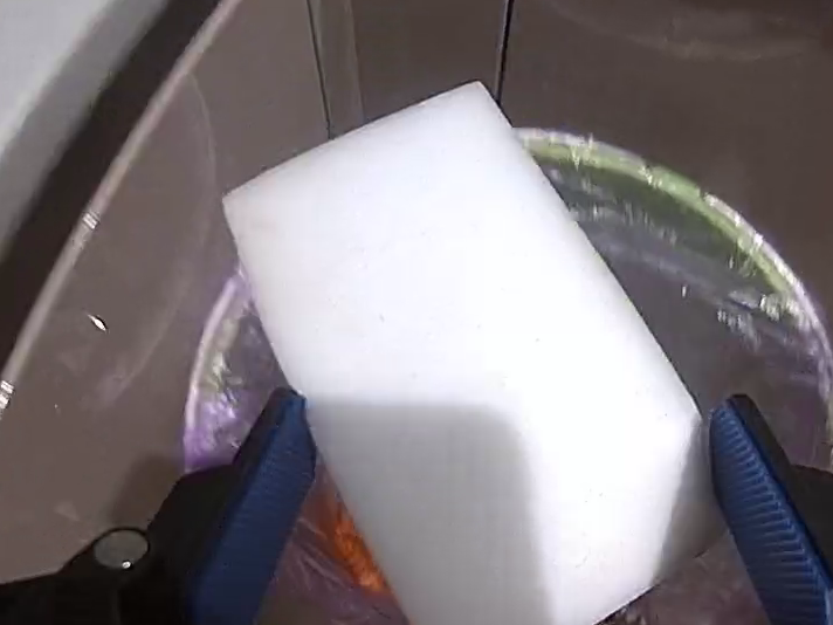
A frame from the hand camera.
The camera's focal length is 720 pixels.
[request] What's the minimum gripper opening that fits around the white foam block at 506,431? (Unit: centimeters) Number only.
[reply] 5.9
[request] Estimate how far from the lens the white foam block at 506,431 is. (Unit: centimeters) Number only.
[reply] 11.1
